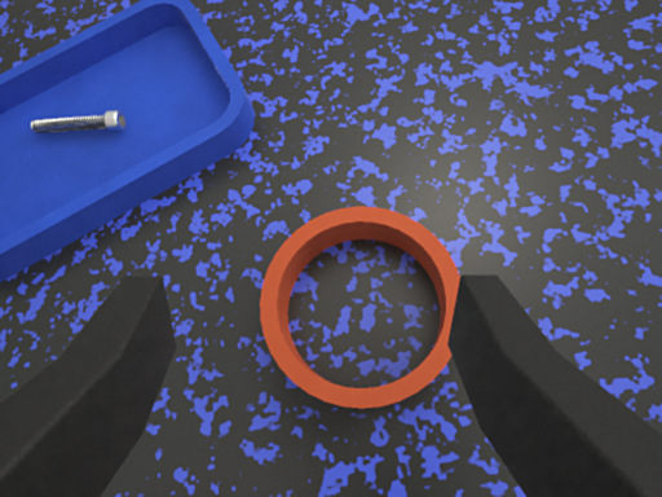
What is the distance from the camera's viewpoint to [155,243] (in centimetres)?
24.9

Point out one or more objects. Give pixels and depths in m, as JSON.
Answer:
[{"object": "bolt", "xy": [82, 123], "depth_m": 0.268}, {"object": "tray", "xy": [155, 106], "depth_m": 0.277}]

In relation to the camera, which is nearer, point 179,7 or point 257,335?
point 257,335

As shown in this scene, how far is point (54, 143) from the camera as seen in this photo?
277mm

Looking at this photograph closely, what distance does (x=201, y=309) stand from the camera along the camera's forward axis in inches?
9.16

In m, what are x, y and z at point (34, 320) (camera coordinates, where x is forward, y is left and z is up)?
(0.242, 0.162, -0.039)

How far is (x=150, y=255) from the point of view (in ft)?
0.81

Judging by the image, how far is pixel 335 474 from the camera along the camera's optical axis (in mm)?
199

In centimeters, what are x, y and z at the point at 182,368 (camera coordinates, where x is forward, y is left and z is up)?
(22.4, 7.4, -6.0)

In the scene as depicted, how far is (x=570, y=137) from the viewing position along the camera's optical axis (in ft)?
0.78

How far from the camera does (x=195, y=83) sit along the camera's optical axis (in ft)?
0.92

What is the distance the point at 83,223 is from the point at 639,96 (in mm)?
313

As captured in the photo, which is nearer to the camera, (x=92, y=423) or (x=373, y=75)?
(x=92, y=423)

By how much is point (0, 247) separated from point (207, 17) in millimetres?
192

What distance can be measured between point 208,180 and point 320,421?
0.478ft

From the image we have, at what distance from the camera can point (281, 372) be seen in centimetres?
21.7

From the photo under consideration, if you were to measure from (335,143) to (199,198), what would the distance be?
84 mm

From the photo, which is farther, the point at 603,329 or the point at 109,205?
the point at 109,205
